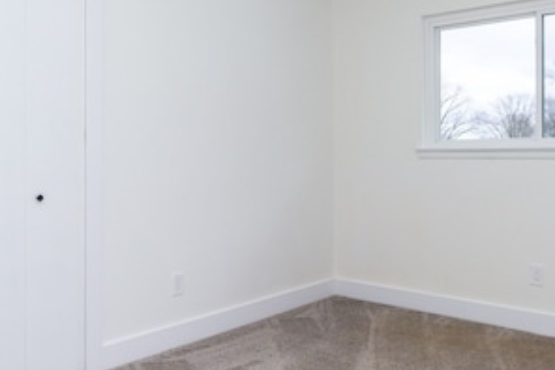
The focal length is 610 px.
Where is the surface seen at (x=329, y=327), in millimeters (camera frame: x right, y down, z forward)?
(317, 857, 3737)

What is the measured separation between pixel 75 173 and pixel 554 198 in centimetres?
261

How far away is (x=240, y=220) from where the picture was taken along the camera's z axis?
3819mm

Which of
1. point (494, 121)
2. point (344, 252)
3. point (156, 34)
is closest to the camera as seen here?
point (156, 34)

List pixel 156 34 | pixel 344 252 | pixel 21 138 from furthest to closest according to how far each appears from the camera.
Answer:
1. pixel 344 252
2. pixel 156 34
3. pixel 21 138

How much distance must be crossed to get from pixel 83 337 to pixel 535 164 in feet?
8.66

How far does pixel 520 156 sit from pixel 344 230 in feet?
4.65

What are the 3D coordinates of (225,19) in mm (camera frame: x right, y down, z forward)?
(-308, -999, 3638)

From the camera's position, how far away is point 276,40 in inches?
157

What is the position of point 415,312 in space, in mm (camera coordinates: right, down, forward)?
(909, 831, 4021)

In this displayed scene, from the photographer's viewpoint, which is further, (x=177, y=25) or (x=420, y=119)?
(x=420, y=119)

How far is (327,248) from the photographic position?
4.50 m

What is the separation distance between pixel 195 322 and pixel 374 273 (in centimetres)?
144

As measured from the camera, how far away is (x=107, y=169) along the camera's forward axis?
3055mm

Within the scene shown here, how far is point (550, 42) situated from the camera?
3.54m

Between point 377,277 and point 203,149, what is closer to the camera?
point 203,149

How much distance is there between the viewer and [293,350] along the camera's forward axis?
131 inches

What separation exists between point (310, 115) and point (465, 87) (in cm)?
108

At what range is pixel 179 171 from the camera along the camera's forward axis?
3.41 meters

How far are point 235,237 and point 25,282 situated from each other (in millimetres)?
1323

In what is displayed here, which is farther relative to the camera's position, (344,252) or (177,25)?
(344,252)

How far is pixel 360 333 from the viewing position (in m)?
3.61

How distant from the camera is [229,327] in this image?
371cm
